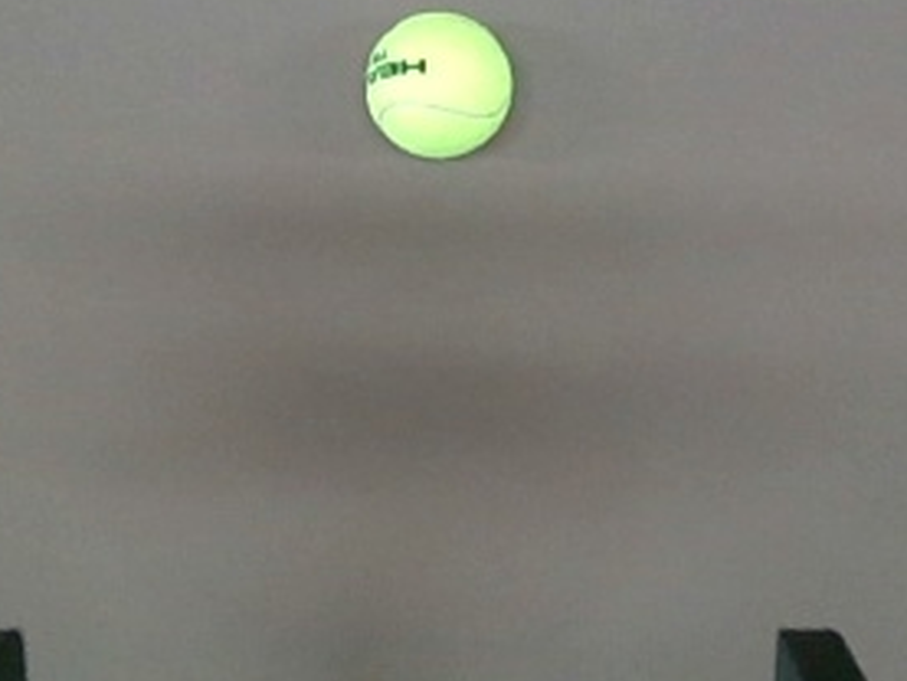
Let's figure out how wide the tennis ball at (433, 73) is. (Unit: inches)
2.5 in

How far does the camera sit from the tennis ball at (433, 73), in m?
0.547 m

